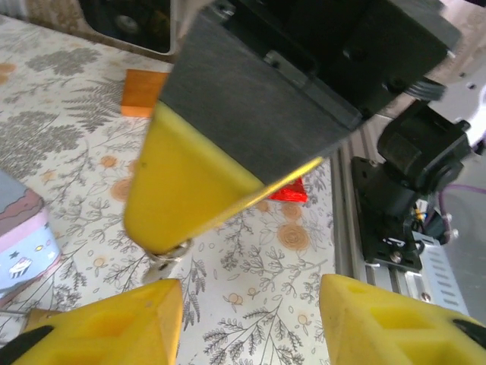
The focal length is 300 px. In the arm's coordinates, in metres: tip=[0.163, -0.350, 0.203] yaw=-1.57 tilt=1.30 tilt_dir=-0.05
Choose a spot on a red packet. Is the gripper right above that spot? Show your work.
Red packet: at (294, 192)
Going straight down, the gripper lands: below the image
Gap right in the image ≈ 0.093 m
Gap up in the image ≈ 0.234 m
Image right, in the arm's axes = (cos(yaw), sin(yaw)) = (cos(-1.57), sin(-1.57)) = (0.001, -1.000)
Image up, in the arm's axes = (-sin(yaw), cos(yaw)) = (1.000, 0.001)
Move = gap right * image right + gap up * image up = 0.093 * (0.001, -1.000) + 0.234 * (1.000, 0.001) = (0.234, -0.093) m
Target = tip + move = (0.163, -0.350) + (0.234, -0.093) = (0.397, -0.443) m
Distance to move = sqrt(0.234^2 + (-0.093)^2) = 0.252 m
Lined up (within 0.02 m)? 0.252 >= 0.02, so no
